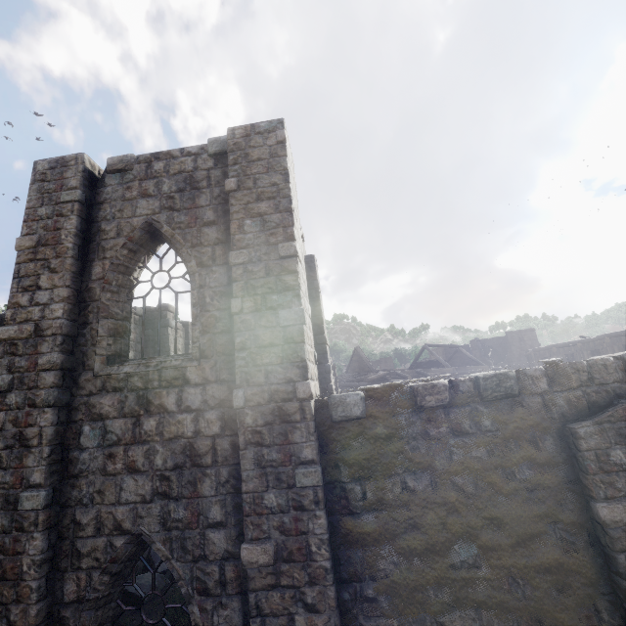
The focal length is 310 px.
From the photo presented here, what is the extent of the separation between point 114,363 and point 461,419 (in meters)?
6.66

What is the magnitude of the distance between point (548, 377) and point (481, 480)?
2082mm

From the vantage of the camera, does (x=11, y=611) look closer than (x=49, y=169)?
Yes

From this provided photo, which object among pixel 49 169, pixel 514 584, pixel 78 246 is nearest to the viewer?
pixel 514 584

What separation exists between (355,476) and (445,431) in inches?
66.7

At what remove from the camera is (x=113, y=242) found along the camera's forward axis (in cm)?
686

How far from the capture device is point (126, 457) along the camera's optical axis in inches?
222

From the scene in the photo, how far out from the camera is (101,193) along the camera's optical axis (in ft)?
23.8

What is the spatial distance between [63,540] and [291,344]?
16.9ft

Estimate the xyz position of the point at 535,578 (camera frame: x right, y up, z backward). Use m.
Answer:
(3.32, -3.96, -4.66)

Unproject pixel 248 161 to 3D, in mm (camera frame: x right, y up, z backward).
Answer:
(-1363, 3216, -6660)

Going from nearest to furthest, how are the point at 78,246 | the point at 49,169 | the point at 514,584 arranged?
the point at 514,584 → the point at 78,246 → the point at 49,169

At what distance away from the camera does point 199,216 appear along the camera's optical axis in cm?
681

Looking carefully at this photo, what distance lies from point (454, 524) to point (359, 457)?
1733 mm

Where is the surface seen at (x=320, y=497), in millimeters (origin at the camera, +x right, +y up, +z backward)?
(116, -2906, -4934)

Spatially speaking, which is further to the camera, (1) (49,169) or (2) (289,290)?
(1) (49,169)

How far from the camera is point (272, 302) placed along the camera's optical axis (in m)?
5.82

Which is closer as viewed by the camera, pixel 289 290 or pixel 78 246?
pixel 289 290

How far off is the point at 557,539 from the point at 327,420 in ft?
12.7

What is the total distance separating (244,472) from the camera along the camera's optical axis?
5.11 m

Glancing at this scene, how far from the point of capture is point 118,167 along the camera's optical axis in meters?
7.32

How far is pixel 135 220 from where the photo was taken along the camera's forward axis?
695 cm

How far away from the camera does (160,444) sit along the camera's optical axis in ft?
18.5
